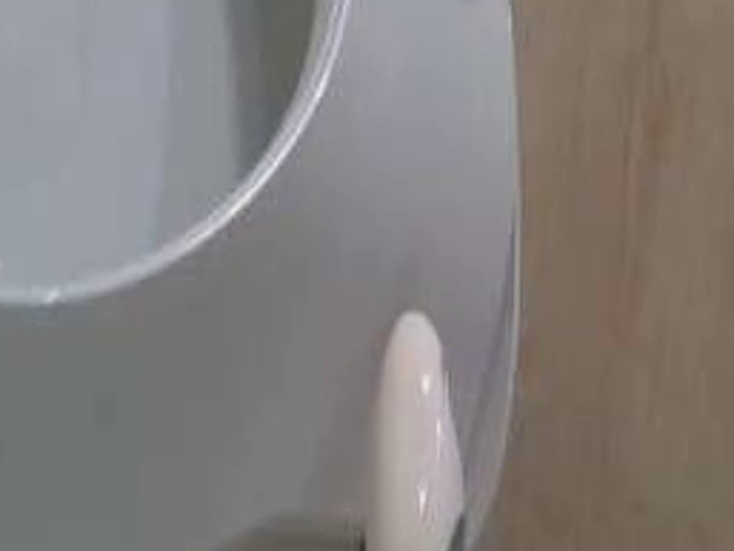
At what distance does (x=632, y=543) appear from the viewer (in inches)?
24.74

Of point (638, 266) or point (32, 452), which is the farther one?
point (638, 266)

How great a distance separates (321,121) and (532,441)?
1.523 feet

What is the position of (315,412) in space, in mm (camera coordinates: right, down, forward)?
(-15, 31, 278)

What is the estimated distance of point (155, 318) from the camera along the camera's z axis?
0.786 feet

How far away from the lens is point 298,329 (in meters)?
0.27

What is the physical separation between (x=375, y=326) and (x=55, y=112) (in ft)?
0.38

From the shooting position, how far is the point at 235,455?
0.26m

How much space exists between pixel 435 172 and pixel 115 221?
106 mm

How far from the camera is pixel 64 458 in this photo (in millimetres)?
227

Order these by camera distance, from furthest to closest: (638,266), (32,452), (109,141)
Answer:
(638,266) > (109,141) > (32,452)

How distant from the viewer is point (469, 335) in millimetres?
317

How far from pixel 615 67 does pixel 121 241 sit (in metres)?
0.48

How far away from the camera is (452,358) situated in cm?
31.4

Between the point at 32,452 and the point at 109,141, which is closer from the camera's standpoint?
the point at 32,452

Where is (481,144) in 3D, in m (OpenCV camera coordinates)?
(0.038, -0.032, 0.320)

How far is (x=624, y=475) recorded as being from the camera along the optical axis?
0.64 meters

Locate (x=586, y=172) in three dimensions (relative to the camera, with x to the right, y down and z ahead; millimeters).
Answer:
(164, -56, 703)

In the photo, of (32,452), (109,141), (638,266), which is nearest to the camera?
(32,452)

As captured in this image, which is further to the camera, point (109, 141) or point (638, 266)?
point (638, 266)

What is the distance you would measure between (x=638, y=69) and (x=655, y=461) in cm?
21.3

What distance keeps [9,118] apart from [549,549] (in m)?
0.48

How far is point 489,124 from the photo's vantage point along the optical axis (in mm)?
324
